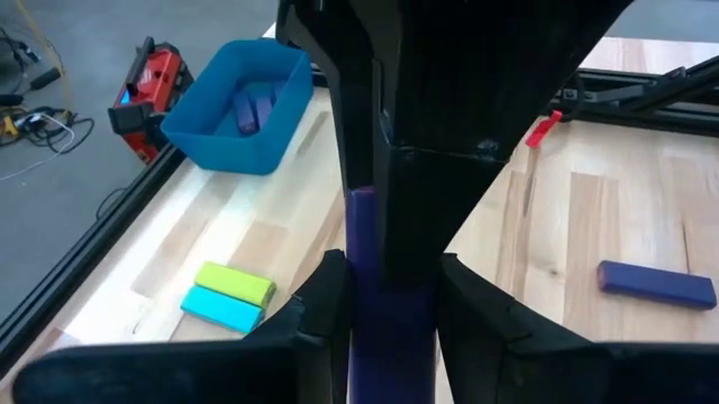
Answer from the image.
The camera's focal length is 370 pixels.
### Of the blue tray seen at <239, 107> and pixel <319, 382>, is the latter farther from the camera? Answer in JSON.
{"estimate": false}

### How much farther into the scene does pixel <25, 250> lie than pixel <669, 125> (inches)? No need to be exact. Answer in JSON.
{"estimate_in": 44}

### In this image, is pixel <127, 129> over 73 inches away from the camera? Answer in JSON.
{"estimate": false}

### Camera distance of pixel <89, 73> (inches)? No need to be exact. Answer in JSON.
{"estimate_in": 92}

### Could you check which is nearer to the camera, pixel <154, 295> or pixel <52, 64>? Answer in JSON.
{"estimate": "pixel <154, 295>"}

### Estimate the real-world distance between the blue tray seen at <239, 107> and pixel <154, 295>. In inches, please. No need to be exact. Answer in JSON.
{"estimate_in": 10}

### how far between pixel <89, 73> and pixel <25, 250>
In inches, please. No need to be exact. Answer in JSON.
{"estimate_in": 54}

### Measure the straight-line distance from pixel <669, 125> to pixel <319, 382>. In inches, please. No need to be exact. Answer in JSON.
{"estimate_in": 20}

